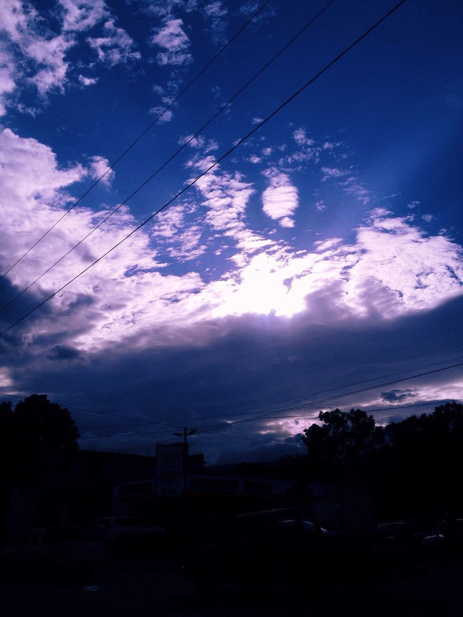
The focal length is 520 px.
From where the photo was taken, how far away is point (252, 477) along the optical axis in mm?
42781

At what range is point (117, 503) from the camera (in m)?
40.9

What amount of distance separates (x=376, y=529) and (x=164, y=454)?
13.7 meters

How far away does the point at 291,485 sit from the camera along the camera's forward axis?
153ft

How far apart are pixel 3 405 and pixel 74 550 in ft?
116

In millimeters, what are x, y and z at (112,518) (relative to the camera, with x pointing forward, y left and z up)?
(32031, 7351, -12987)

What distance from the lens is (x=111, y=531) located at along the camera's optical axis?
97.9 feet

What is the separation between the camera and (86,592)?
1334cm

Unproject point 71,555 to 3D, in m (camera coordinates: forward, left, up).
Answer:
(15.99, 4.94, -7.62)

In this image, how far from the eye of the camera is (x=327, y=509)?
4741 cm

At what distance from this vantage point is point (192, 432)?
43.1 meters

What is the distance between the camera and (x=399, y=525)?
2578 centimetres

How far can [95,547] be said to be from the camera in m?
16.6

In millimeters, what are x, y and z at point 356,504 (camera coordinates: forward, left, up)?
(44375, -10679, -16793)

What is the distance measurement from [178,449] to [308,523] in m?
23.8
